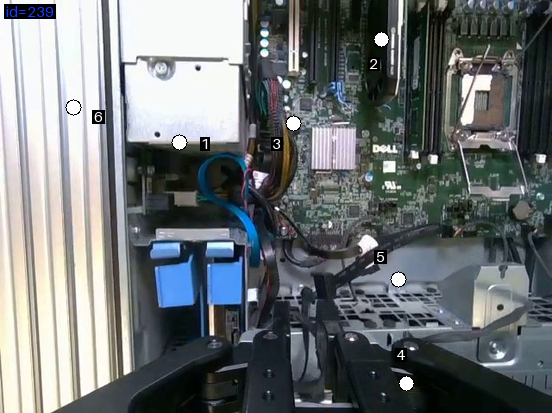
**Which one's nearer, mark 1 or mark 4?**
mark 4

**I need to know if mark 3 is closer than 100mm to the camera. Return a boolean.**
false

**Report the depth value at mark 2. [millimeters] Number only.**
277

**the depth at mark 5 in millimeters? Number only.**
373

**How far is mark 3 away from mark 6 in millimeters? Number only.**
221

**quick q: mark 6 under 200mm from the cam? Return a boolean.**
false

